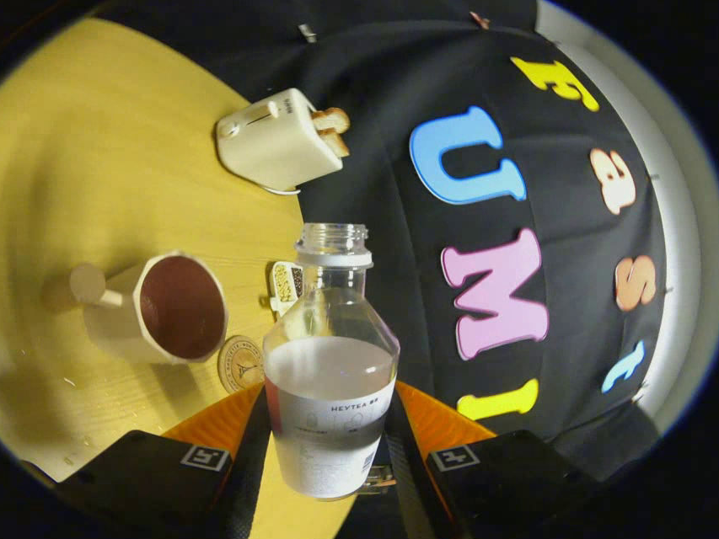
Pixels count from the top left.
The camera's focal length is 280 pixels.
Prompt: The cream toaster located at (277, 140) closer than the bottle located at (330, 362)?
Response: nope

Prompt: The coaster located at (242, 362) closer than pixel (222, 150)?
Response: yep

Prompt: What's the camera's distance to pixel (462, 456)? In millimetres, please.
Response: 64 mm

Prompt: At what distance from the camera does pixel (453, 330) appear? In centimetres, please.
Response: 71.9 cm

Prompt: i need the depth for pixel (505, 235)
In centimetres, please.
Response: 67.9 cm

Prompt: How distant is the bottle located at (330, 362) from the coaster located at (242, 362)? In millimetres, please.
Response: 230 mm

